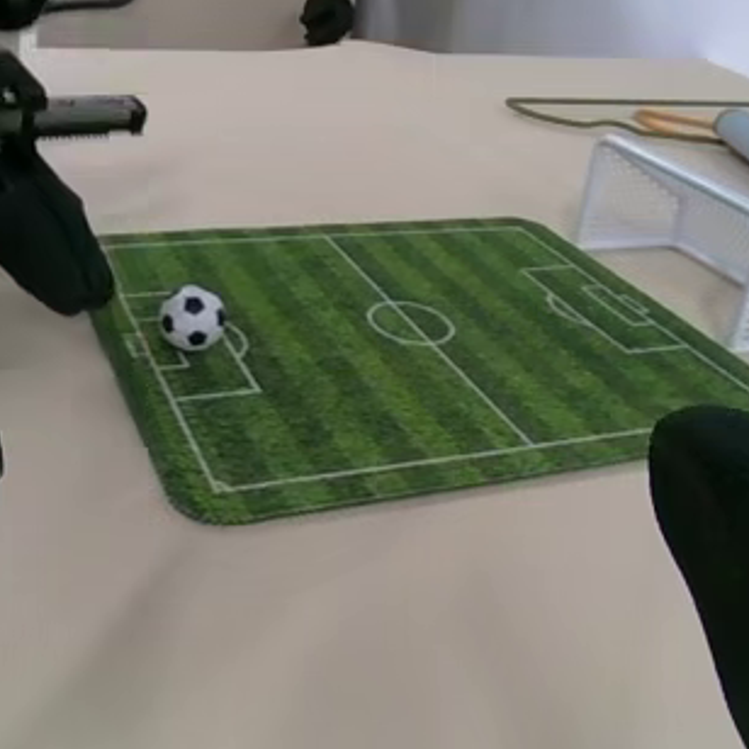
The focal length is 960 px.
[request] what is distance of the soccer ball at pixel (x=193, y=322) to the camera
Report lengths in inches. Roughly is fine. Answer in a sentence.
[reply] The range from the camera to the soccer ball at pixel (x=193, y=322) is 13in.
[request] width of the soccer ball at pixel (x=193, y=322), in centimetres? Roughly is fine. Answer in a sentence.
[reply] In reality, the soccer ball at pixel (x=193, y=322) is 2cm wide.
